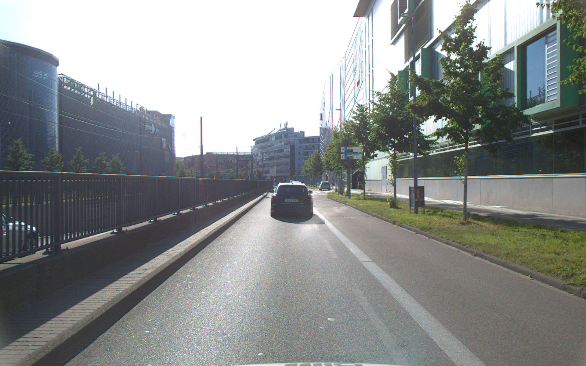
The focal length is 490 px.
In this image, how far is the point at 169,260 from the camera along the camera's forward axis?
8620 mm

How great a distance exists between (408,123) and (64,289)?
22.1 metres

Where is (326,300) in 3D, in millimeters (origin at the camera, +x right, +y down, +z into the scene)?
(377, 1487, 6397)

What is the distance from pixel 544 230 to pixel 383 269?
7.04 meters

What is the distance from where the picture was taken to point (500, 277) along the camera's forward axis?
8107mm

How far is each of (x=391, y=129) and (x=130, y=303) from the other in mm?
21959

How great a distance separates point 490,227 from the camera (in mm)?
15009

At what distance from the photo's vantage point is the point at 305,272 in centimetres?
843

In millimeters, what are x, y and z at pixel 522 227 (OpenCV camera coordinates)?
(6524, 1322, 14309)

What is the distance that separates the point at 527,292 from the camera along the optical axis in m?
6.95

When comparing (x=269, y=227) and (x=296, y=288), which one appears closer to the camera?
(x=296, y=288)

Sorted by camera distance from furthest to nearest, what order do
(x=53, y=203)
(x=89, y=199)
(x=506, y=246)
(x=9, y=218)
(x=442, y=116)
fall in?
1. (x=442, y=116)
2. (x=506, y=246)
3. (x=89, y=199)
4. (x=53, y=203)
5. (x=9, y=218)

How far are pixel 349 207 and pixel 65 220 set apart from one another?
24198 millimetres

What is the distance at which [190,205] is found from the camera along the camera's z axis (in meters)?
15.4

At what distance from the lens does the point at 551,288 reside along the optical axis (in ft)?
24.0

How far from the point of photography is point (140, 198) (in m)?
10.1

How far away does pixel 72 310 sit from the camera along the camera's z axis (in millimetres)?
5255

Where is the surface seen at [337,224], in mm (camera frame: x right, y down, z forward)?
(1435, 1549, 17875)

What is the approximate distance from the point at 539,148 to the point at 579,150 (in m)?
1.90

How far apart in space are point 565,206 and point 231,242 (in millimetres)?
14017

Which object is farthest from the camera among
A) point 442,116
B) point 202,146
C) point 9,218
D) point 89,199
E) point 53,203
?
point 202,146

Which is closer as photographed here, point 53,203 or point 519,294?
point 53,203

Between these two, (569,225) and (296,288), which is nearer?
(296,288)
